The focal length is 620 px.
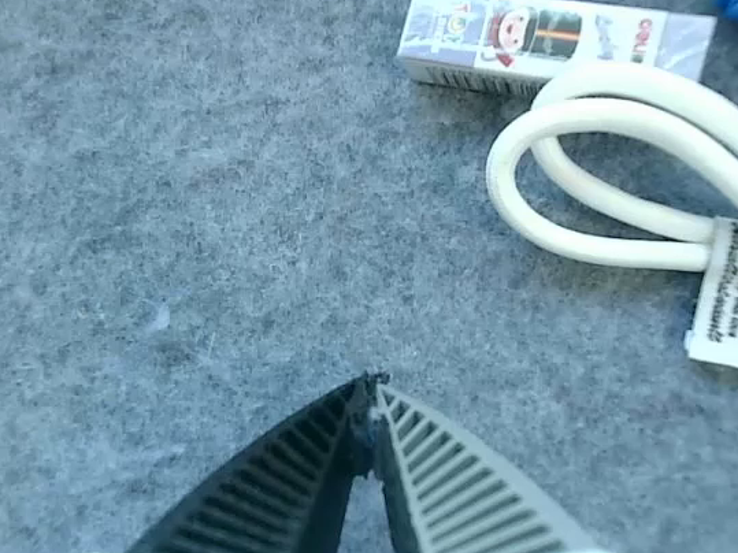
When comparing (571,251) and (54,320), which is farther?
(54,320)

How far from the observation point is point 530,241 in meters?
0.134

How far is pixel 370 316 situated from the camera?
5.62 inches

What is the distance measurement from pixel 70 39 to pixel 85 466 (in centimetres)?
11.6

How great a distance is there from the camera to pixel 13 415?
168mm

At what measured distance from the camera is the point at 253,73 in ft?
0.521

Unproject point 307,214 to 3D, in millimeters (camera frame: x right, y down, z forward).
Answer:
(-15, -15, 150)

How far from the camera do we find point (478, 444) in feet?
0.340

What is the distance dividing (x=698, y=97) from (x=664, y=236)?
2.8cm

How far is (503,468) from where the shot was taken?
97 millimetres

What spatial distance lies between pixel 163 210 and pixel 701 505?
14.0 cm

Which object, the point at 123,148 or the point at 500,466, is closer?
the point at 500,466

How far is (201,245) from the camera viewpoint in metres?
0.157

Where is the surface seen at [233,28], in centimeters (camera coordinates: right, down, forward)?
(-3.4, -6.3, 16.2)

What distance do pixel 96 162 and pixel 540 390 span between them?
0.128 m

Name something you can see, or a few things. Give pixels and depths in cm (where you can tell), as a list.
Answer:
- looped white cord [612, 201]
- small printed box [553, 33]: 12.3 cm

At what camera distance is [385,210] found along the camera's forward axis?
145 millimetres

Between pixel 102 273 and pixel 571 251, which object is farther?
pixel 102 273
